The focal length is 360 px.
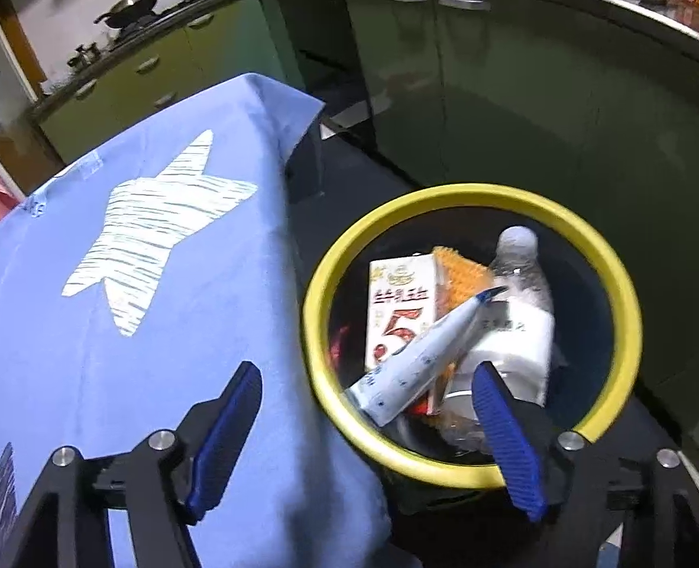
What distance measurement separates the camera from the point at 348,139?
1.570m

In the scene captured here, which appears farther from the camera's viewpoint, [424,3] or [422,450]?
[424,3]

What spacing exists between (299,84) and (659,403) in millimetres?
1985

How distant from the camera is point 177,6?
54.60 inches

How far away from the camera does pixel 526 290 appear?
251 mm

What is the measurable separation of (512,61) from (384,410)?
26.07 inches

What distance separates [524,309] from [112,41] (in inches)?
93.65

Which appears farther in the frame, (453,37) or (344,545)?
(453,37)

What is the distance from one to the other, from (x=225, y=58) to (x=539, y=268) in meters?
1.909

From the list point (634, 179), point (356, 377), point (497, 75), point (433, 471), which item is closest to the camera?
point (433, 471)

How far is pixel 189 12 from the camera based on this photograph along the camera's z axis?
1.283 m

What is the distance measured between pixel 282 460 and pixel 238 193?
0.212 meters

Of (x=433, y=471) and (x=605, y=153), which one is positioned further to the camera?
(x=605, y=153)

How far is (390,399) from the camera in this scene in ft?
0.760

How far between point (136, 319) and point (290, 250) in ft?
0.415

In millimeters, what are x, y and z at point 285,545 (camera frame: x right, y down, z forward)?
(-30, 118, 133)

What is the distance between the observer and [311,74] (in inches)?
57.98

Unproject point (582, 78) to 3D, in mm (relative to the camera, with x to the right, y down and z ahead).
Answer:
(379, -336, 435)

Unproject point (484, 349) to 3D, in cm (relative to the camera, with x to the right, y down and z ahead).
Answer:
(8.5, 4.2, 21.7)

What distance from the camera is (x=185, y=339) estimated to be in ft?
0.695

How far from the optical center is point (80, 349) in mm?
230

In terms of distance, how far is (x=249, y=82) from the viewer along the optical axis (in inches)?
15.54

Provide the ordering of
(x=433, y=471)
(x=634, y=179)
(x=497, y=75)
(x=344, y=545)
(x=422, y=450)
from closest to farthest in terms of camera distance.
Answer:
(x=344, y=545)
(x=433, y=471)
(x=422, y=450)
(x=634, y=179)
(x=497, y=75)
